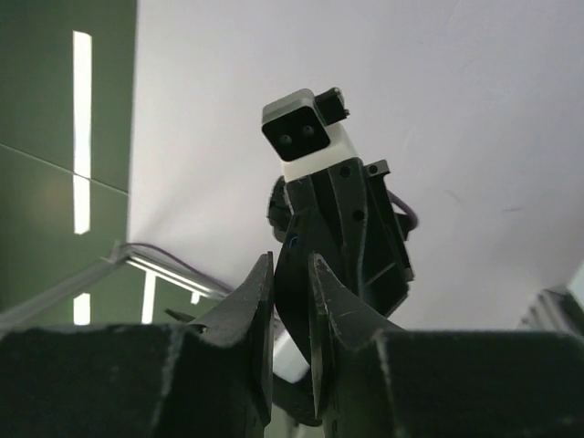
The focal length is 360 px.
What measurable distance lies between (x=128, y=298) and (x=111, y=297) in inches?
3.17

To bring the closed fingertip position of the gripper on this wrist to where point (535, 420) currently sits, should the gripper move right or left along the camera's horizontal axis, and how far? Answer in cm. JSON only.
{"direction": "right", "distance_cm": 2.1}

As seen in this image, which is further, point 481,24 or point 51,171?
point 51,171

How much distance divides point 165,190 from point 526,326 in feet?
2.672

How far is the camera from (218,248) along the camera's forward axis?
0.858 metres

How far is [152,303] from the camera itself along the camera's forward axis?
1.007 metres

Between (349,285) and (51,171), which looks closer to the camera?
(349,285)

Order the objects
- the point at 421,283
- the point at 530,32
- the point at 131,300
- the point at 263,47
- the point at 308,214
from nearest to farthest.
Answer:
the point at 308,214 < the point at 530,32 < the point at 263,47 < the point at 421,283 < the point at 131,300

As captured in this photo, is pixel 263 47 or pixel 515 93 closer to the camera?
pixel 515 93

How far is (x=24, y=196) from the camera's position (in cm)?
130.4

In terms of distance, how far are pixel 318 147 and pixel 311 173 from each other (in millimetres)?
21

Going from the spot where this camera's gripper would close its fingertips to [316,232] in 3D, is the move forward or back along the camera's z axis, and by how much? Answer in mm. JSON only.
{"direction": "forward", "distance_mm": 32}

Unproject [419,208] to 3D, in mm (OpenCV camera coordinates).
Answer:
(234, -24, 678)

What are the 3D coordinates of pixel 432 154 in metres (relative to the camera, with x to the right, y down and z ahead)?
(0.246, -0.120, 0.639)

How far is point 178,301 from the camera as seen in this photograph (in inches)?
37.55

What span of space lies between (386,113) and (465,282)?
1.192ft

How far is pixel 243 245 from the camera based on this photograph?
0.832 metres

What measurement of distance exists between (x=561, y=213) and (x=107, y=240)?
1.287m

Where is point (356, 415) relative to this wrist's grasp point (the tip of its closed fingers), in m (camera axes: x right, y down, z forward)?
(0.010, 0.011, -0.098)

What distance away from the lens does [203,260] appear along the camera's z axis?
0.887 meters

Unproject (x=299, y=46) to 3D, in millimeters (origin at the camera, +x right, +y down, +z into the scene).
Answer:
(7, -314, 636)

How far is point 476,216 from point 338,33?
411mm

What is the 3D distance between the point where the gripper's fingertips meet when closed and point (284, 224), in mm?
201

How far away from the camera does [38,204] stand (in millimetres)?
1295

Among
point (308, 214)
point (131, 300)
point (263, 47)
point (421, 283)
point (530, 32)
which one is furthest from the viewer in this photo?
point (131, 300)

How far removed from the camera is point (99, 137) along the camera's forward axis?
3.596ft

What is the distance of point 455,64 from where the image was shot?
1.905ft
